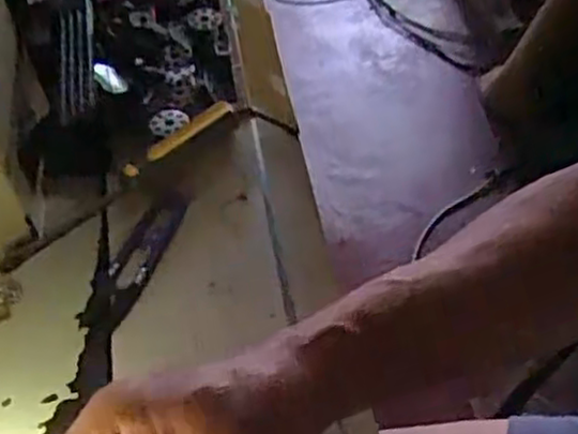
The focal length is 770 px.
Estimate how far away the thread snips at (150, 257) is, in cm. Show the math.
Opposite edges: (184, 196), (109, 329)
True size ≈ 8.4 cm
Size in pixels = √((184 - 109)² + (329 - 196)²) = 153 px
Distance = focal length · true size / size in pixels = 770 · 8.4 / 153 = 42.3 cm
